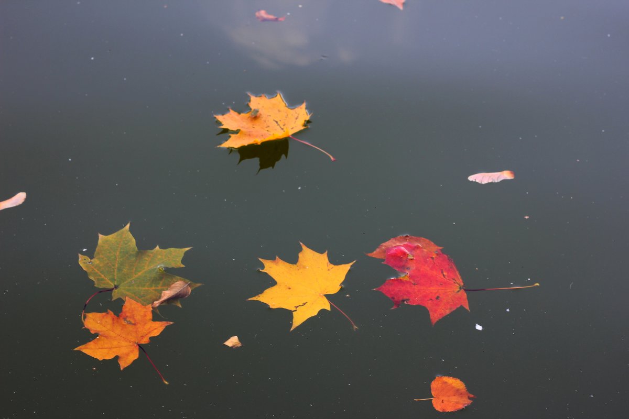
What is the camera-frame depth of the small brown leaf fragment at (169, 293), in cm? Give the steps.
Edge pixels: (151, 304), (191, 288)
True size across the line of sight ≈ 4.4 cm
Size in the image = √((191 − 151)² + (304 − 288)²) = 43 px
Focal length ≈ 1570 px
Depth = focal length × true size ÷ size in the image = 1570 × 4.4 ÷ 43 = 160.7 cm
